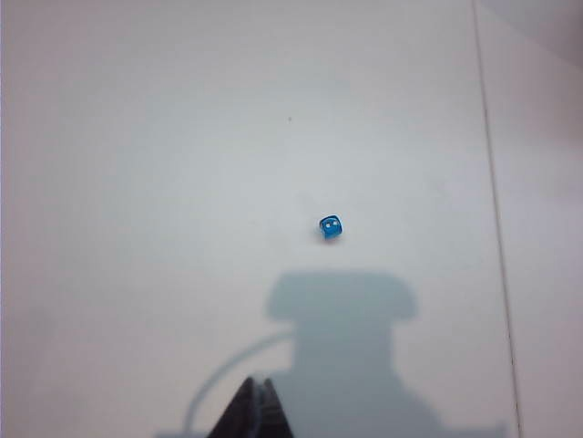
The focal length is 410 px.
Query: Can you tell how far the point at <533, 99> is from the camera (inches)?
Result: 12.2
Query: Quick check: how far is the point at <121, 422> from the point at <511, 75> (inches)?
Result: 13.9
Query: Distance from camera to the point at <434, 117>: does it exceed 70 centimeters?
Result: no
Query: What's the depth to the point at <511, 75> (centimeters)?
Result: 31.9
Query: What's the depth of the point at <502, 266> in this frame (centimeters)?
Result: 26.5
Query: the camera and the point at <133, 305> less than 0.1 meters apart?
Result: no
